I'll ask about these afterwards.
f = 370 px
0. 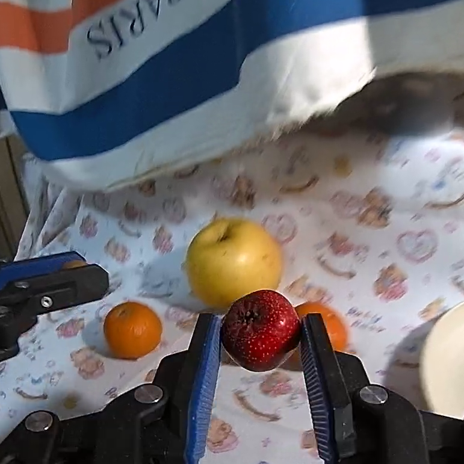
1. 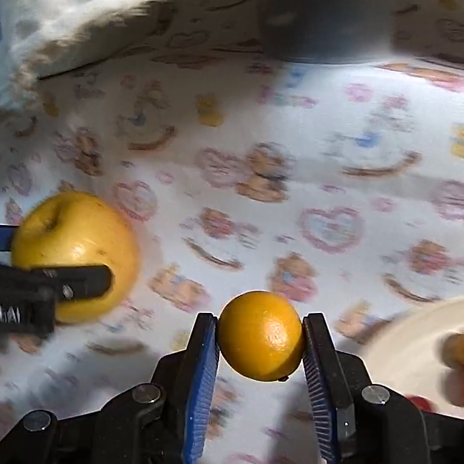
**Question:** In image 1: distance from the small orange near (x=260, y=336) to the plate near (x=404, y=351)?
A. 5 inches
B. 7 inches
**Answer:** A.

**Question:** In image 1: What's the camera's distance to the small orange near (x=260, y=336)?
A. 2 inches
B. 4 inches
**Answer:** B.

